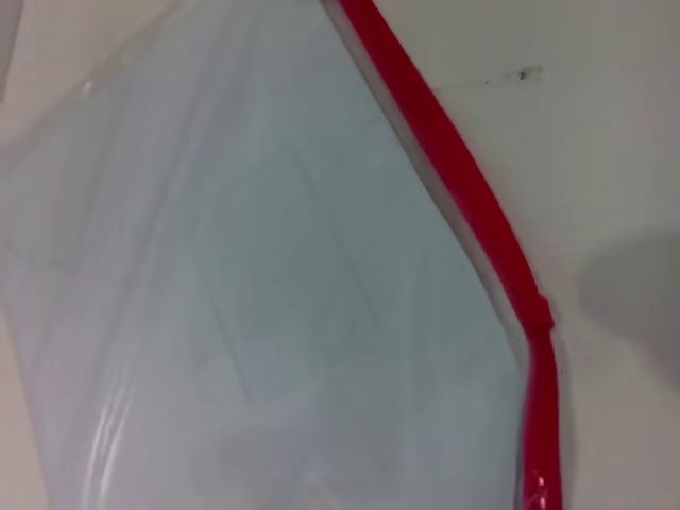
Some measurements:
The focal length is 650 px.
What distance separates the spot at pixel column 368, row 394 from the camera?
That's 23.9cm.
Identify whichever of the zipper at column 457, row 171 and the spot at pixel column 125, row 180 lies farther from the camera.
The spot at pixel column 125, row 180 is the farther one.
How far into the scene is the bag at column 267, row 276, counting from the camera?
Roughly 27.2cm.
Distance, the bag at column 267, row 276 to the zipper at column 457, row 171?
9.0cm
